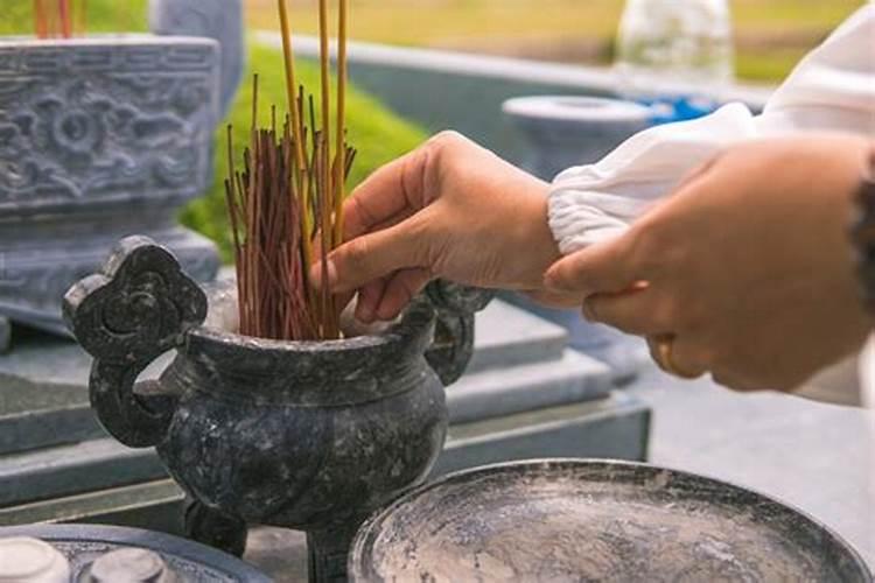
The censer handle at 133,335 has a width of 6.7 centimetres.
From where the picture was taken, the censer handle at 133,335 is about 112.1 centimetres away.
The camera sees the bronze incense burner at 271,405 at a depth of 109.9 centimetres.
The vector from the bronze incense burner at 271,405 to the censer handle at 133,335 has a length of 9.4 centimetres.
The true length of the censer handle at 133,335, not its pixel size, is 12.1 centimetres.
